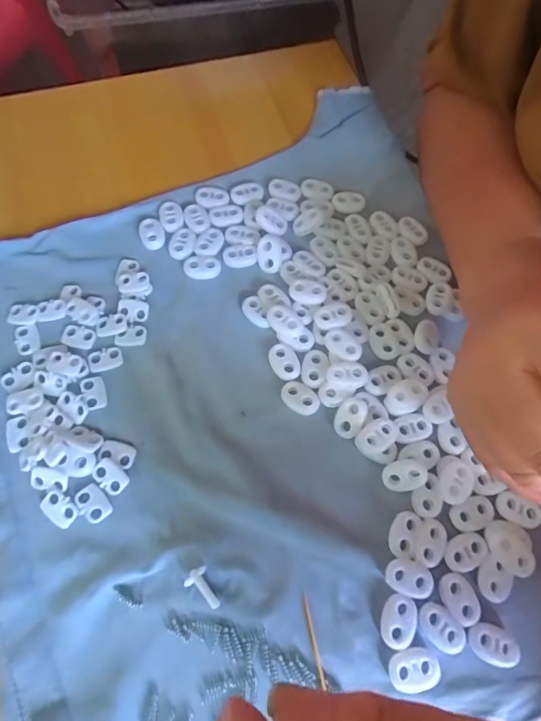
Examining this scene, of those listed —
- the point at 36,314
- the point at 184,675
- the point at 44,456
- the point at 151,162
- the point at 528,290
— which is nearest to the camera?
the point at 528,290

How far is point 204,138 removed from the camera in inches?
13.73

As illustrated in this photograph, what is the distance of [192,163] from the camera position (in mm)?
366

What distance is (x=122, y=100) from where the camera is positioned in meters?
0.310

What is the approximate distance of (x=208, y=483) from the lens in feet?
0.690

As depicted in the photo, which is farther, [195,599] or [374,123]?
[374,123]

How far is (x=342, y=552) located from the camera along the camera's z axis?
200 millimetres

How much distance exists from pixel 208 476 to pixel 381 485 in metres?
0.089

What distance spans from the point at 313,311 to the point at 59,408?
149mm

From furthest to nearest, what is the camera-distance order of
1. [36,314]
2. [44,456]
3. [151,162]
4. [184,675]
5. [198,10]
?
1. [151,162]
2. [198,10]
3. [36,314]
4. [44,456]
5. [184,675]

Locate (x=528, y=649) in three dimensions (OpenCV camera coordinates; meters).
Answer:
(0.120, 0.134, 0.191)

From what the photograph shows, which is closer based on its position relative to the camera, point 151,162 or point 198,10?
point 198,10

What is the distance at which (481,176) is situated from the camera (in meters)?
0.238

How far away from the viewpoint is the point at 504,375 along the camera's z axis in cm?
14.8

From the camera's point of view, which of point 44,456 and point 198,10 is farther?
point 198,10

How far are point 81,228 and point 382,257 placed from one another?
193 mm

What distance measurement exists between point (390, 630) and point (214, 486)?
0.338ft

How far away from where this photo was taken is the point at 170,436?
219 mm

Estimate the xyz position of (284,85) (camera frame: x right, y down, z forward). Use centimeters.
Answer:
(1.2, -23.5, 35.2)

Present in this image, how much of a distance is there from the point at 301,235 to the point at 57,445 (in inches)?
7.34

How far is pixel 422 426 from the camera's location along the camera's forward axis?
0.222 metres

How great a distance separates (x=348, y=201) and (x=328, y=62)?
6.93 inches

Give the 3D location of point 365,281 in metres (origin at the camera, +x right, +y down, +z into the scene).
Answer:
(0.059, -0.049, 0.254)
